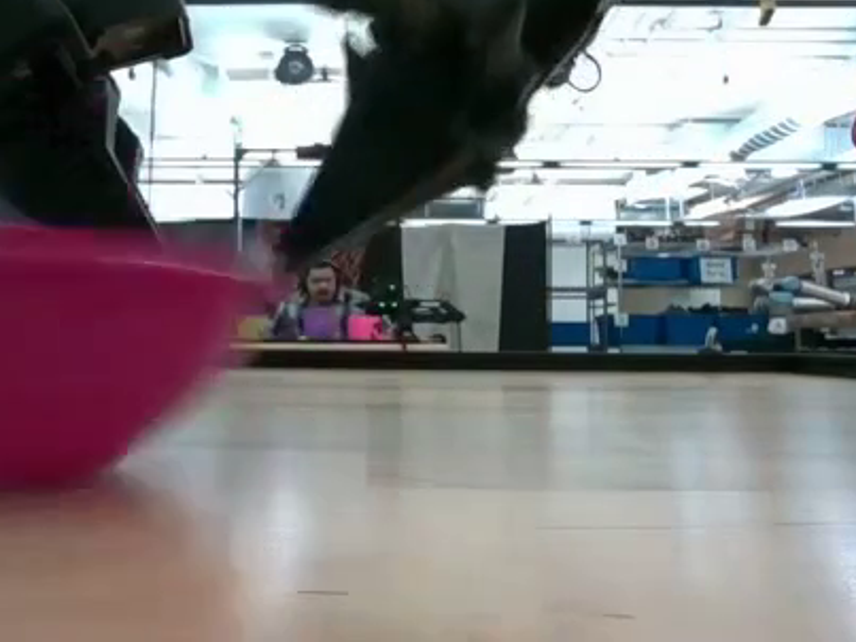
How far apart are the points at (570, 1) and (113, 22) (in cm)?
17.8
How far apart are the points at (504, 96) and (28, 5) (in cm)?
15.9
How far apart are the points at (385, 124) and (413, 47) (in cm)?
3.4
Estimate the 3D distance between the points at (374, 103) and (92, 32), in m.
0.127
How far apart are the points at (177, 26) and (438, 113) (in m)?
0.145
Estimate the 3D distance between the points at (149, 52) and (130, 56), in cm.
0.9
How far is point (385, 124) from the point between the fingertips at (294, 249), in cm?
5.9
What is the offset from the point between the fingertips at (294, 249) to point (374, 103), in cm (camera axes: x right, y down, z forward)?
3.1, -5.2, -1.9
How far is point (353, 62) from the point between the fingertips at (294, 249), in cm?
7.4
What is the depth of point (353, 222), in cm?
25.2
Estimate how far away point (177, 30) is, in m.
0.311
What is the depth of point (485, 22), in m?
0.169
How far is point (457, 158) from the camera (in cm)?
23.5
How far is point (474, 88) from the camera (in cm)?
19.2
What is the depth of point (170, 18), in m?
0.297
